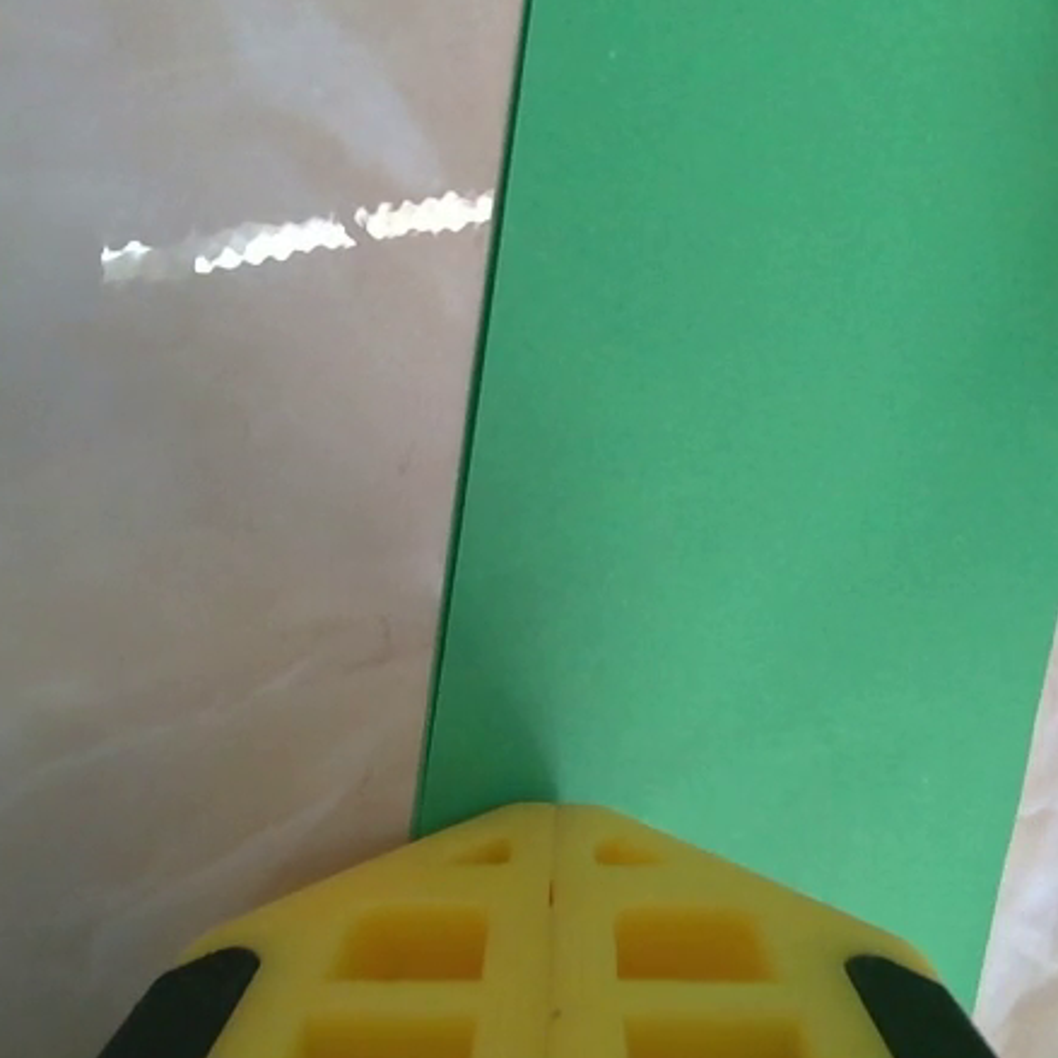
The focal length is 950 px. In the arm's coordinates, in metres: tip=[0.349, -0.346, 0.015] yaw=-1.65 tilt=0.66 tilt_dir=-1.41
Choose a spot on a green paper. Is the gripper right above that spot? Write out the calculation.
Green paper: at (806, 401)
Going straight down, the gripper lands at: (551, 848)
Gap right in the image ≈ 0.031 m
Gap up in the image ≈ 0.043 m
Image right, in the arm's axes = (cos(yaw), sin(yaw)) = (cos(-1.65), sin(-1.65)) = (-0.079, -0.997)
Image up, in the arm's axes = (-sin(yaw), cos(yaw)) = (0.997, -0.079)
Move = gap right × image right + gap up × image up = 0.031 × (-0.079, -0.997) + 0.043 × (0.997, -0.079) = (0.040, -0.034) m
Target = tip + move = (0.349, -0.346) + (0.040, -0.034) = (0.389, -0.380) m
Length of the move = √(0.040² + (-0.034)²) = 0.052 m
Lined up (within 0.02 m)? 0.052 ≥ 0.02, so no
